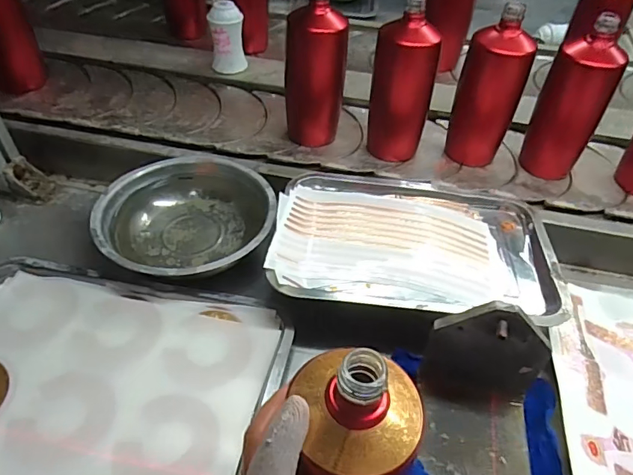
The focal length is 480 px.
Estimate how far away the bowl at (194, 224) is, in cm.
56.2
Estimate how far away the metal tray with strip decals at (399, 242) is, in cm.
53.5
